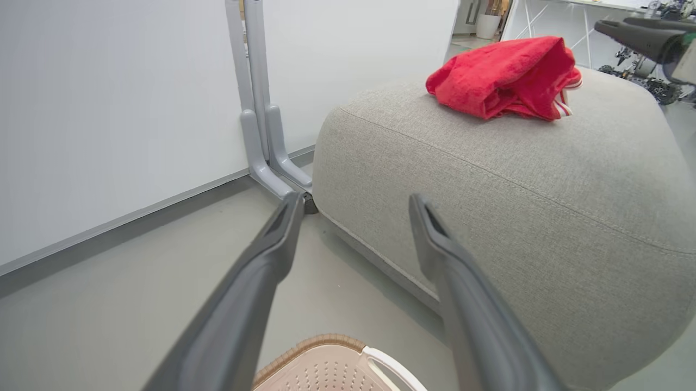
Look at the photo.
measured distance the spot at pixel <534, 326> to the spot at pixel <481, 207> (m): 0.155
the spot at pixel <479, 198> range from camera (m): 0.317
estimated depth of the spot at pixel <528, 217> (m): 0.290
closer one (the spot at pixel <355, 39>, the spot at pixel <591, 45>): spot at pixel <355, 39>
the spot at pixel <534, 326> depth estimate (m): 0.308
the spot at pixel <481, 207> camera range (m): 0.316
